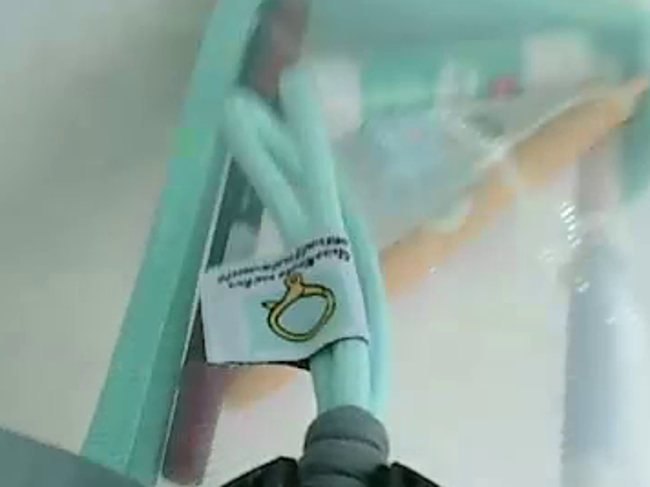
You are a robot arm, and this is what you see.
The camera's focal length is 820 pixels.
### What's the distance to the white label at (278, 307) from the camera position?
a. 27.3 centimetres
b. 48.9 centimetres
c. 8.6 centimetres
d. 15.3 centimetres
d

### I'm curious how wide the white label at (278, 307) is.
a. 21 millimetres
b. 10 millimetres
a

